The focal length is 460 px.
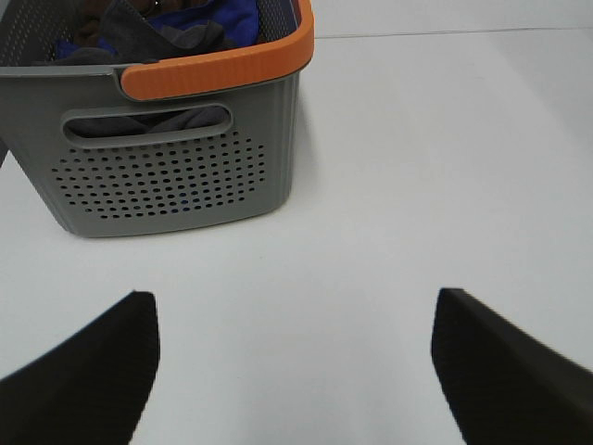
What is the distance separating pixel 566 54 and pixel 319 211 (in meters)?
0.496

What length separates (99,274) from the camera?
41.7cm

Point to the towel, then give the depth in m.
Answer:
(153,39), 0.435 m

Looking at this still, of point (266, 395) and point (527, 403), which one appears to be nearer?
point (527, 403)

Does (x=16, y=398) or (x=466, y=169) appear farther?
(x=466, y=169)

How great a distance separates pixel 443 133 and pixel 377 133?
81 millimetres

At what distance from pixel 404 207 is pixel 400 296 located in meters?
0.108

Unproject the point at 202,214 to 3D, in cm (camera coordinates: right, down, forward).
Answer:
(-8.7, 1.2, 43.2)

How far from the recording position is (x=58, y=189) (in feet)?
1.250

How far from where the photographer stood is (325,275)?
0.421 meters

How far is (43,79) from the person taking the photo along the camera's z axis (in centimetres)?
29.3

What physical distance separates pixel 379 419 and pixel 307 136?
32.3 cm

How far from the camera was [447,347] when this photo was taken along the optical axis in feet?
0.367

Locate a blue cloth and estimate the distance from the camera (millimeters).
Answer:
(232, 19), 567 millimeters

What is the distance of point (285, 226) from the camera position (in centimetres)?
45.8

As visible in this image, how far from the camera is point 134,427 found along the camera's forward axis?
0.338 feet

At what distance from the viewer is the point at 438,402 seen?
0.348m

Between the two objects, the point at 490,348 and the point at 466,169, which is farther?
the point at 466,169

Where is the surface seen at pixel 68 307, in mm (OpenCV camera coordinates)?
(-194, 90, 395)
